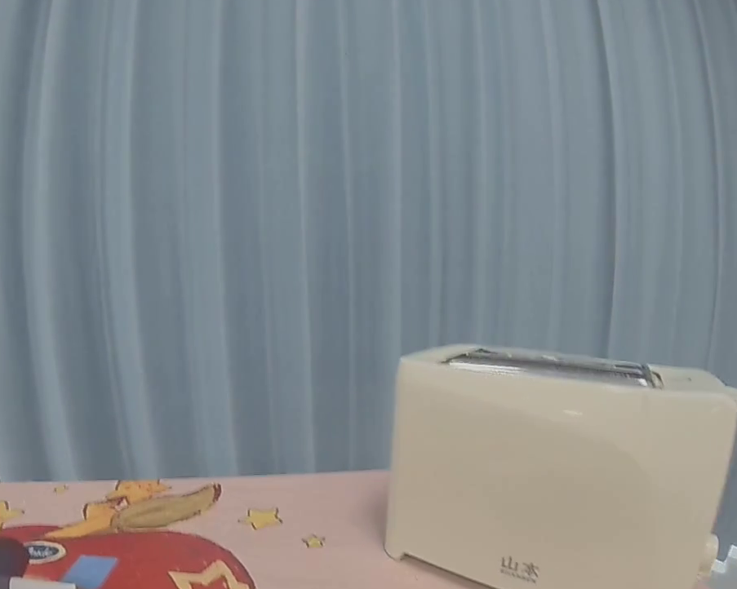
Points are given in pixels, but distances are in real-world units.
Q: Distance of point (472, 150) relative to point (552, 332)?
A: 47.6 cm.
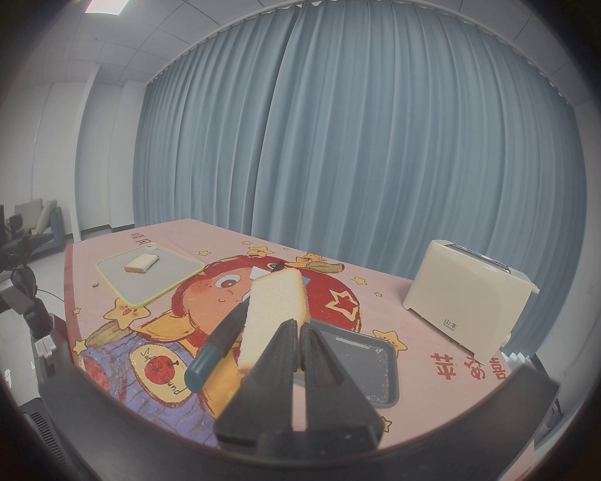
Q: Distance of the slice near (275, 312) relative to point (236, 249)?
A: 42.2 cm.
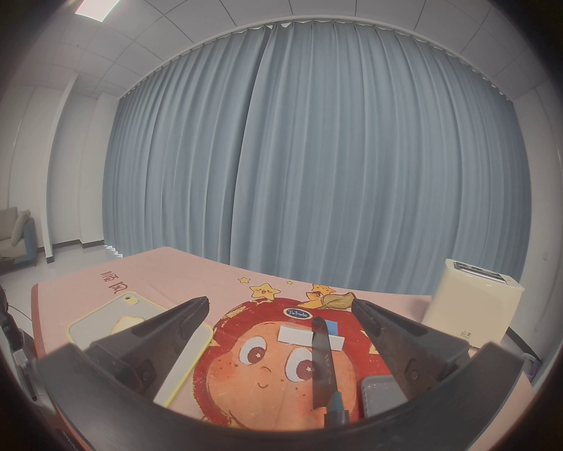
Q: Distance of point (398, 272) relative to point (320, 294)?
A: 82.1 cm.
